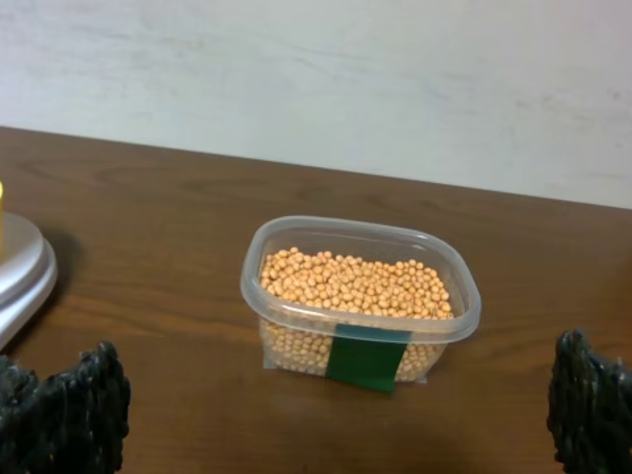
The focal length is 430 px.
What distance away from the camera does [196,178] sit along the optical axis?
0.54 m

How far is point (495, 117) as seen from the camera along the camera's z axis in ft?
1.89

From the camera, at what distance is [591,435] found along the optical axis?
74mm

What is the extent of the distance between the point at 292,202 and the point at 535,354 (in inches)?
11.89

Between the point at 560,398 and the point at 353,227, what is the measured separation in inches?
10.19

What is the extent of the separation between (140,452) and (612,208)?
0.69 metres

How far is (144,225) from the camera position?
43.3cm

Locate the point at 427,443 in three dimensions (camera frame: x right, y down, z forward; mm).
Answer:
(70, 128, 264)

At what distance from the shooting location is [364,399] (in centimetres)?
28.7

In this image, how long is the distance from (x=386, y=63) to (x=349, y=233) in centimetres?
30.4

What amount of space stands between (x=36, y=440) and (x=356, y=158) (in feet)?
1.86

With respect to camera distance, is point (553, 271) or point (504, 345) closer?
point (504, 345)

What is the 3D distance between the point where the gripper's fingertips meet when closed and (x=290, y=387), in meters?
0.20

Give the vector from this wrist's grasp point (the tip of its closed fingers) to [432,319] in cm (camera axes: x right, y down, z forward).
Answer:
(6.7, 1.5, 15.9)

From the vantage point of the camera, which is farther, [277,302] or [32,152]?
[32,152]

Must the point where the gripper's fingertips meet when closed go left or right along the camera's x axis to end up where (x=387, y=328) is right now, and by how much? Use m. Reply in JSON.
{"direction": "right", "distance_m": 0.040}

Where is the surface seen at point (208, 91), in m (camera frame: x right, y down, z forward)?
(-0.140, -0.191, 0.564)

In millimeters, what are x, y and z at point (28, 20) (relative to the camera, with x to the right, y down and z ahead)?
(-348, -262, 522)

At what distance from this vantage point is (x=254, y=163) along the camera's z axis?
0.60 meters

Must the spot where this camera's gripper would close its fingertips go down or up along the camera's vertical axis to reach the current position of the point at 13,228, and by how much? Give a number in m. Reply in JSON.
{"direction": "up", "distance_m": 0.041}

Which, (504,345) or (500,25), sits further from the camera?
(500,25)

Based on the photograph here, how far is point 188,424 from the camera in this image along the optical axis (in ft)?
0.85

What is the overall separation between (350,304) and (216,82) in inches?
15.66

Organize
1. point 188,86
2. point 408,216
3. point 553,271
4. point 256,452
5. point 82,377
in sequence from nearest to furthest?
point 82,377
point 256,452
point 553,271
point 408,216
point 188,86

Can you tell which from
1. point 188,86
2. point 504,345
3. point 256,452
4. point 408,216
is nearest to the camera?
point 256,452

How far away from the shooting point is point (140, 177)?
523 mm

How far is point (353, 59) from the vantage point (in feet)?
1.77
